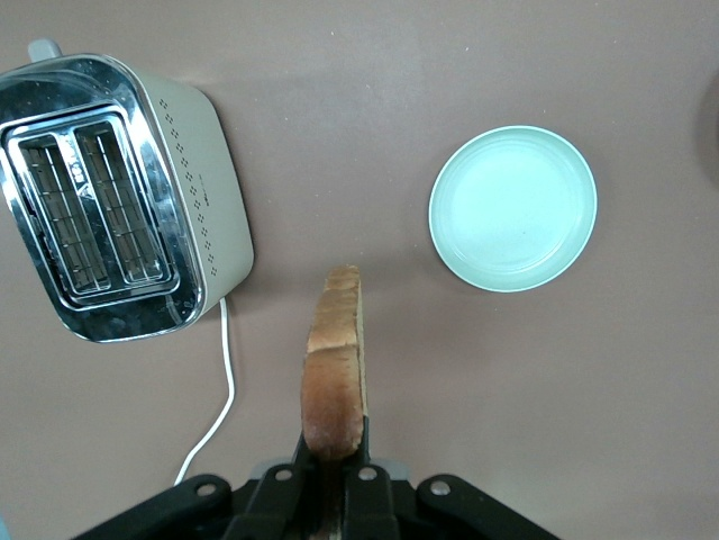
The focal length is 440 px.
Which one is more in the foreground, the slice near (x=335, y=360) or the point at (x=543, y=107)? slice near (x=335, y=360)
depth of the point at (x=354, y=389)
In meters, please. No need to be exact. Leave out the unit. 0.13
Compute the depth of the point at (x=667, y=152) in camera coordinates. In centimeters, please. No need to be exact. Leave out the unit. 52
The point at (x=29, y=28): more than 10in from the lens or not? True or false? True.
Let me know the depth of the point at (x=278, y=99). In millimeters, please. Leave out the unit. 522
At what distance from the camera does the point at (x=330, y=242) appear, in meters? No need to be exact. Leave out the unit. 0.57
